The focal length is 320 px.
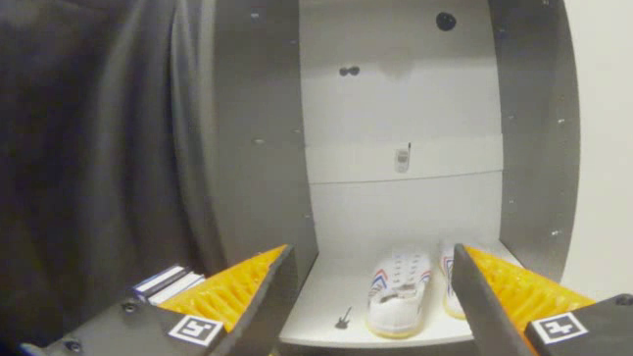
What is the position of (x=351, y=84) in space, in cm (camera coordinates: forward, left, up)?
(54.2, -5.8, 18.7)

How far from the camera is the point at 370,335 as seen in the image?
0.342 metres

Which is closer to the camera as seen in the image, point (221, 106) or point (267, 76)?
point (221, 106)

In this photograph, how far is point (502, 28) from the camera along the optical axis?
0.405m

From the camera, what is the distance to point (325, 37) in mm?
531

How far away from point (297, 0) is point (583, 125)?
0.518 metres

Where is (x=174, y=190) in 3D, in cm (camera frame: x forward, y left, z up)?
(95.0, 44.9, -6.3)

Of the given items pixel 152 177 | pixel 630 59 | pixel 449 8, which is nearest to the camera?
pixel 630 59

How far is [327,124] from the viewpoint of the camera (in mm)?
564

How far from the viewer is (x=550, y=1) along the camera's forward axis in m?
0.230

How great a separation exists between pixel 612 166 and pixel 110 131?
973mm

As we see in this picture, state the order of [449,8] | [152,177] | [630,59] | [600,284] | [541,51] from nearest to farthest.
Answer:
1. [630,59]
2. [600,284]
3. [541,51]
4. [449,8]
5. [152,177]

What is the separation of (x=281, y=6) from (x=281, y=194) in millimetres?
321

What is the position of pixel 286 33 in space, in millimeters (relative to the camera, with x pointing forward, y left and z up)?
(458, 56, 254)

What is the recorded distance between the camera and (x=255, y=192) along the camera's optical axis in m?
0.363

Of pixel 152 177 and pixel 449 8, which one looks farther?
pixel 152 177

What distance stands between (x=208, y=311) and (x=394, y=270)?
40.8 cm

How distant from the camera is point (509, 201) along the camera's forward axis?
48.5 centimetres

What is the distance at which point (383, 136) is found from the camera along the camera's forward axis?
54.8 centimetres

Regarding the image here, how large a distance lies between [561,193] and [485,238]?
28.2cm

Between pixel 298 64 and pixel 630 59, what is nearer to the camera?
pixel 630 59

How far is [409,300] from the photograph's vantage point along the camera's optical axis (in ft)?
1.090

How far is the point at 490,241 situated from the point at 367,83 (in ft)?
1.348
